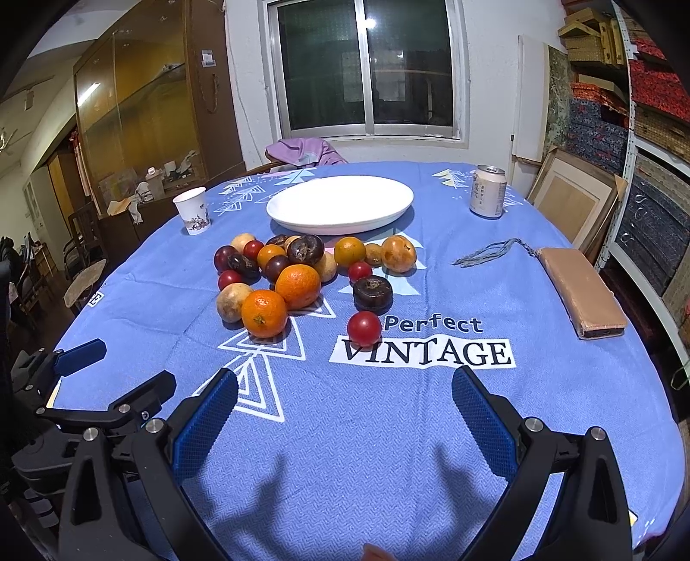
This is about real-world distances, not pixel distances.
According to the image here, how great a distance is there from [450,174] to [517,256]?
0.37 metres

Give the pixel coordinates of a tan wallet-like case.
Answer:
(582, 291)

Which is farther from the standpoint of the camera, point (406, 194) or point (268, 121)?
point (268, 121)

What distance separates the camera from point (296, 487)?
0.465 feet

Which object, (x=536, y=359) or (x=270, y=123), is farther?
(x=270, y=123)

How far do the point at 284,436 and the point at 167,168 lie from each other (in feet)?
6.35

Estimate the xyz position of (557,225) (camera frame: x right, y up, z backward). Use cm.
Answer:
(107.9, 35.1, -100.9)

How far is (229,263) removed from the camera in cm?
31.0

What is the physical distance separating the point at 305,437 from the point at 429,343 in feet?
0.43

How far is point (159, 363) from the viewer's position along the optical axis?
0.741 feet

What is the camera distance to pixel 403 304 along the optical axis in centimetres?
27.0

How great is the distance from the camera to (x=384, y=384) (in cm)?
19.9

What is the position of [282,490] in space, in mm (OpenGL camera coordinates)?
(-43, -131, -140)

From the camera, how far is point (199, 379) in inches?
8.24

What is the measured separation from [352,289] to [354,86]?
156.5cm

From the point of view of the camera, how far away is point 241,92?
1.17 meters

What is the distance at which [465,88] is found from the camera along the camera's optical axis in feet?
3.47

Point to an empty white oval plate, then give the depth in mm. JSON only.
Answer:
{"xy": [339, 204], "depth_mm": 479}

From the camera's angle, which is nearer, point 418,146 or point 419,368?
point 419,368

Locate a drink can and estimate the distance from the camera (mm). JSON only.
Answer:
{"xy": [487, 190], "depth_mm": 391}
